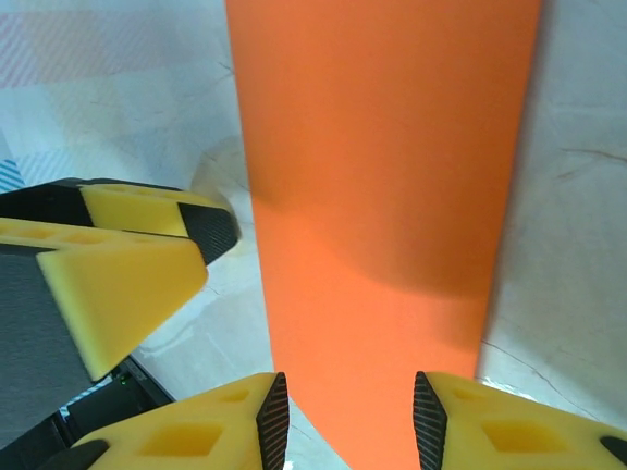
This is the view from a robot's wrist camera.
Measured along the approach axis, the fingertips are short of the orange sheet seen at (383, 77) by 33 mm.
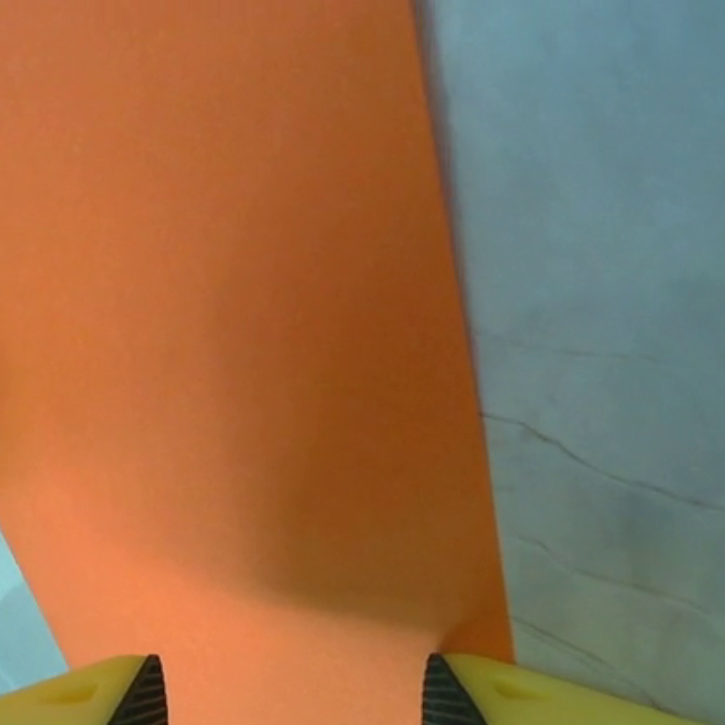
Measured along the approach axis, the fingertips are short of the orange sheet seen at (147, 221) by 28 mm.
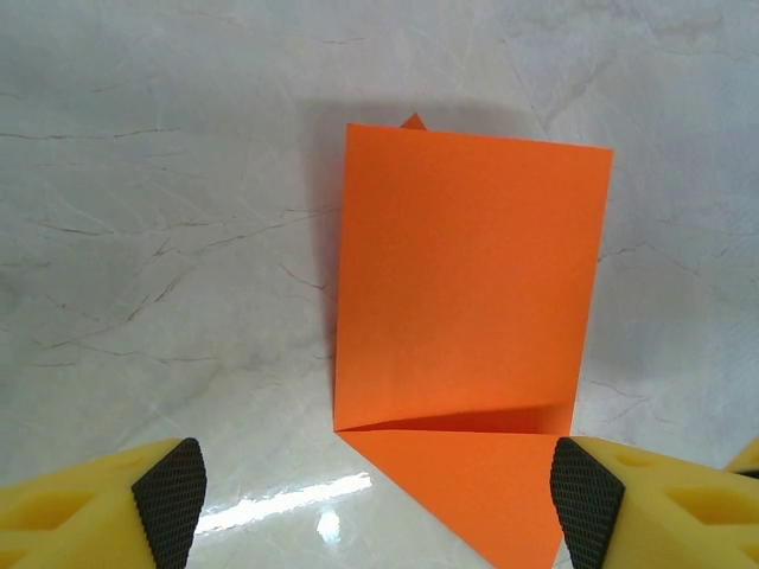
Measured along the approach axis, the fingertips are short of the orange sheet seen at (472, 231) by 74 mm.
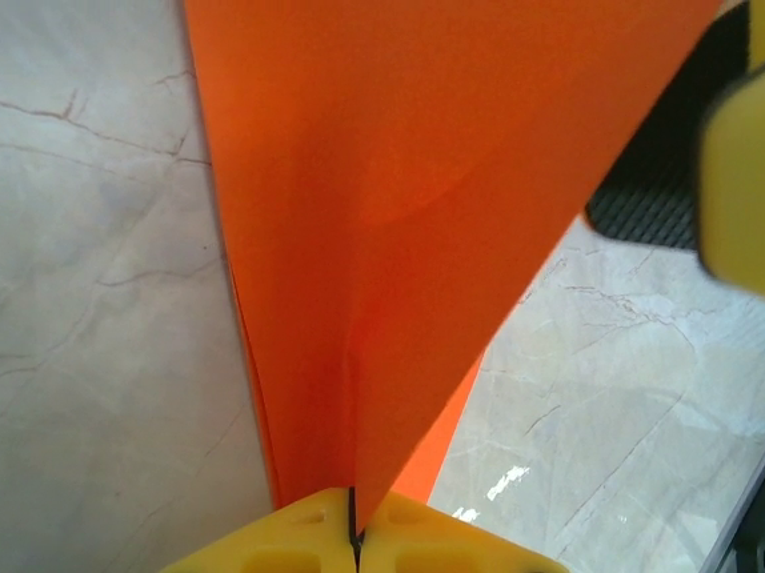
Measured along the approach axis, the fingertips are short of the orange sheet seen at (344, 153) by 23 mm.
